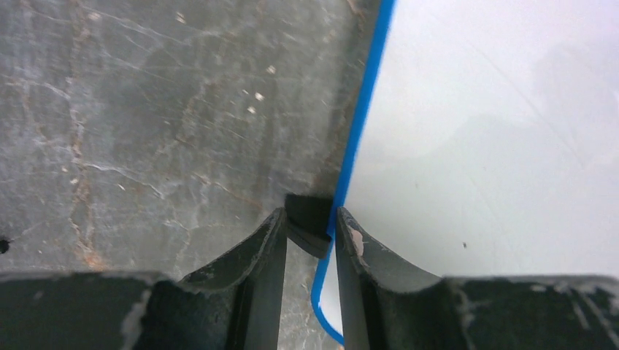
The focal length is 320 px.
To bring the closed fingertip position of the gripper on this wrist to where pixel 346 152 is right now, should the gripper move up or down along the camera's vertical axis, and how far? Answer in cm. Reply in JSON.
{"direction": "up", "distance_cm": 3.1}

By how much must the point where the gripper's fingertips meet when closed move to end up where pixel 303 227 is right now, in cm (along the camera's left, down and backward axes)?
(0.4, 0.9, -1.9)

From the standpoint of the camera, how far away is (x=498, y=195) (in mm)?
185

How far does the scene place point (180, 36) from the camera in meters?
0.133

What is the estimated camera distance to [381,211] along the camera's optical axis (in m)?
0.183

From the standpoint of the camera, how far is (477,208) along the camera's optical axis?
0.617ft

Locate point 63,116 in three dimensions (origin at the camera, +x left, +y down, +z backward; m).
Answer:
(0.114, -0.027, -0.142)

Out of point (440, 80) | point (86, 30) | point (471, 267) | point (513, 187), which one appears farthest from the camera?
point (471, 267)

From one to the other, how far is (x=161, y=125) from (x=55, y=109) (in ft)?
0.150

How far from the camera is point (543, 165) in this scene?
179 millimetres

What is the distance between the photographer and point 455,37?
0.144 meters

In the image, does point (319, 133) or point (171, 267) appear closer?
point (319, 133)

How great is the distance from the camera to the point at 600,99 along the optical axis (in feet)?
0.535

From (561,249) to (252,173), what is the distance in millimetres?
209

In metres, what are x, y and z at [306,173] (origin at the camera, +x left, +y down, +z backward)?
(0.004, -0.001, -0.168)

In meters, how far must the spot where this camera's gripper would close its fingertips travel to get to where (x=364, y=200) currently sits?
0.043

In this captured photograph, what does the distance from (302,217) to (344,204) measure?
0.026 metres

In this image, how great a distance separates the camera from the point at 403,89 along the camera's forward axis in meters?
0.153

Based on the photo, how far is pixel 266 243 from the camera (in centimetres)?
9.9

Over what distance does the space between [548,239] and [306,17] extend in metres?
0.203

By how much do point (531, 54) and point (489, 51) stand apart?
0.022m

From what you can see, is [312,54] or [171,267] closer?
[312,54]

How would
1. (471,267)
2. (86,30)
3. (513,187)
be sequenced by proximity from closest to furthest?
(86,30) < (513,187) < (471,267)

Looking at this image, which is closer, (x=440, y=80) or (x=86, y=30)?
(x=86, y=30)

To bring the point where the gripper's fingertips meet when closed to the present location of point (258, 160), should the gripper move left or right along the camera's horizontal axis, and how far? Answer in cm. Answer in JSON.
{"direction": "left", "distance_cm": 2.7}

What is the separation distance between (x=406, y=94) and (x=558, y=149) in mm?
96

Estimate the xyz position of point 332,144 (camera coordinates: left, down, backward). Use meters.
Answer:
(-0.009, -0.016, -0.162)
